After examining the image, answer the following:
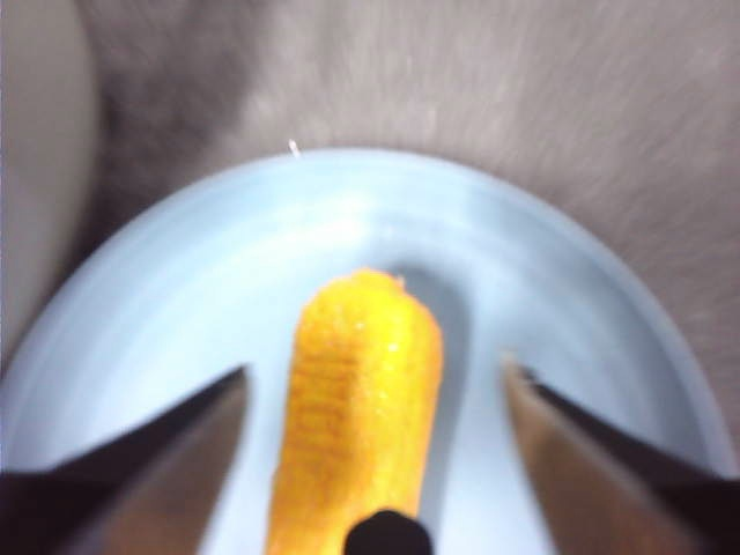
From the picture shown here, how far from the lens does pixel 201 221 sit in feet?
0.534

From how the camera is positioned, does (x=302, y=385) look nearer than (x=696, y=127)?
Yes

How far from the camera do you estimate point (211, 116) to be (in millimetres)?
195

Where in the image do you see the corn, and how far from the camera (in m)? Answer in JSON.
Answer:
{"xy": [360, 428], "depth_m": 0.123}

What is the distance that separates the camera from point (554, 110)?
0.587ft

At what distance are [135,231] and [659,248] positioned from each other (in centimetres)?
16.1

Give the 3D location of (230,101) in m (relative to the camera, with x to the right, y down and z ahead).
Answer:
(-0.056, -0.065, 0.196)

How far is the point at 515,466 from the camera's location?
0.151 m

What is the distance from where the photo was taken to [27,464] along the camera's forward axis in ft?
0.506

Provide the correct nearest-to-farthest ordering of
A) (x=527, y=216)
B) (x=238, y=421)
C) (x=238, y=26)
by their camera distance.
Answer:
(x=238, y=421), (x=527, y=216), (x=238, y=26)

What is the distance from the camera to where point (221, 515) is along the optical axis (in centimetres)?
15.7

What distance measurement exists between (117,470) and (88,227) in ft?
0.447

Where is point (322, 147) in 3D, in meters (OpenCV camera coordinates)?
(-0.020, -0.046, 0.186)

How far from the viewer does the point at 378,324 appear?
0.419 feet

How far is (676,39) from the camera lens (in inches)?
7.06

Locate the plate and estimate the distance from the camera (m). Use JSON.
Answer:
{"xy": [149, 302], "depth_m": 0.165}

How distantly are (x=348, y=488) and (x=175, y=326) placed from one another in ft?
0.268

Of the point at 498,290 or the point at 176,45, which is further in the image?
the point at 176,45

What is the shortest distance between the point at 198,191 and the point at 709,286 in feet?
0.519
